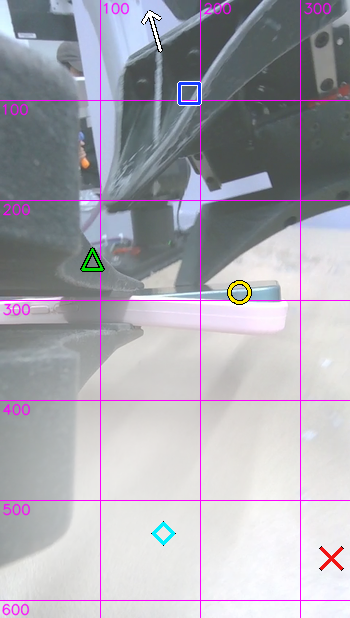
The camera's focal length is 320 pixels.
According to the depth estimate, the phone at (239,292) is 5in from the camera.
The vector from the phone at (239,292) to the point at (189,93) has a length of 4in.
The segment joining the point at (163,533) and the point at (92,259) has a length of 5in.
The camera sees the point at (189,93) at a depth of 6in.
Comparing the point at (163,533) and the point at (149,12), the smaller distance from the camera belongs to the point at (163,533).
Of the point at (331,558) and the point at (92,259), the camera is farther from the point at (331,558).
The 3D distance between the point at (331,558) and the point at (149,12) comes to 32in.
